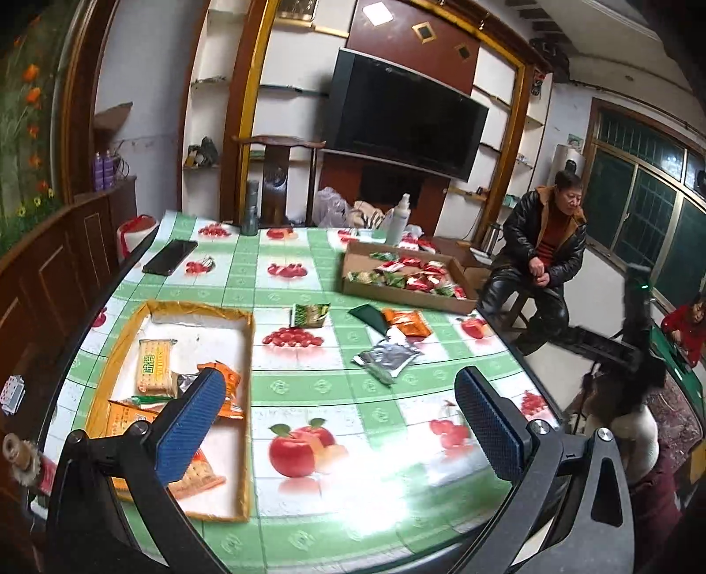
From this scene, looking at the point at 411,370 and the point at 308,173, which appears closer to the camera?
the point at 411,370

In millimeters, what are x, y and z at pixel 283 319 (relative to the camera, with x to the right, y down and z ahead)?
(-96, 51, 452)

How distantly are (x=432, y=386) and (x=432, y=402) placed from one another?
3.2 centimetres

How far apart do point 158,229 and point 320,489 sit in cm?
74.8

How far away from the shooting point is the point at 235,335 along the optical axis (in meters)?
0.393

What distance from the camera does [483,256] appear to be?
2.220 metres

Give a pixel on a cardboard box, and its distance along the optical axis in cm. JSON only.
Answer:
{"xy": [397, 296], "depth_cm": 54.6}

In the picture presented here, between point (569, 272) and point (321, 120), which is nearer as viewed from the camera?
point (569, 272)

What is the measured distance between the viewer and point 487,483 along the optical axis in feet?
0.798

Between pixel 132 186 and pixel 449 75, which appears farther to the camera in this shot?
pixel 449 75

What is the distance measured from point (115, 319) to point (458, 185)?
244.5 cm

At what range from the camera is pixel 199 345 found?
0.361m

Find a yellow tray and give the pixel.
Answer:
(243, 397)

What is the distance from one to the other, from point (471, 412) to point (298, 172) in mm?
1804

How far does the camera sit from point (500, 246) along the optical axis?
2.291 m

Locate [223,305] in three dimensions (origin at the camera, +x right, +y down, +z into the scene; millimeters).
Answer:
(-205, 28, 452)

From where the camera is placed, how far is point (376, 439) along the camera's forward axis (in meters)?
0.295

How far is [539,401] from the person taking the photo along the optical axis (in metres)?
0.368

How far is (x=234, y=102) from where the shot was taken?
1.200 m
